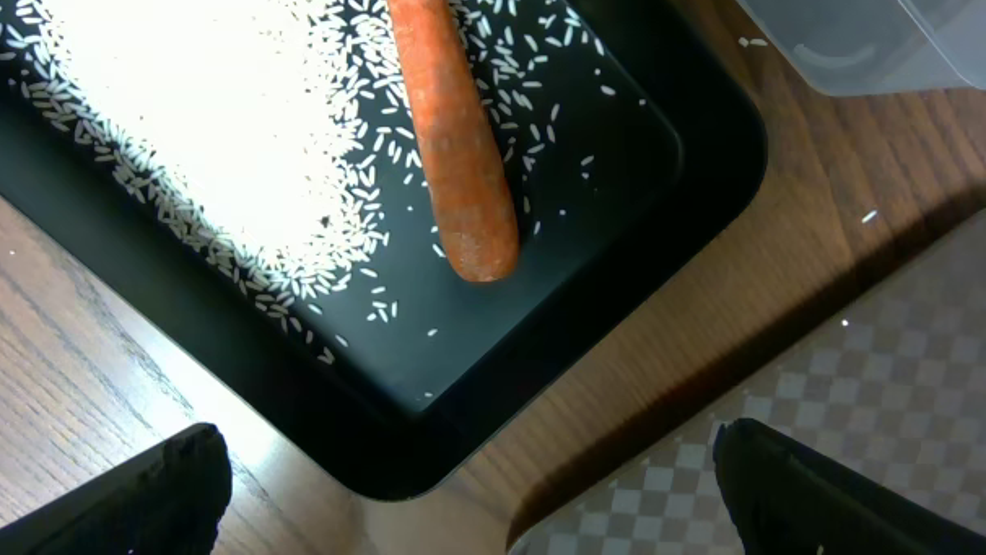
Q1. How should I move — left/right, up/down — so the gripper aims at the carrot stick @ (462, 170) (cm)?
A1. left by 0.2 / up by 2.2

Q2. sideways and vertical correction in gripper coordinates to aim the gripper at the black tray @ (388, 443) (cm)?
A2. left by 3.3 / down by 8.9

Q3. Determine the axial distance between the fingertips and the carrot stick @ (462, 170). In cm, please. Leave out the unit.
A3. 10.5

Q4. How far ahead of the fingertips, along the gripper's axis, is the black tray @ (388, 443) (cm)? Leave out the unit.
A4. 9.1

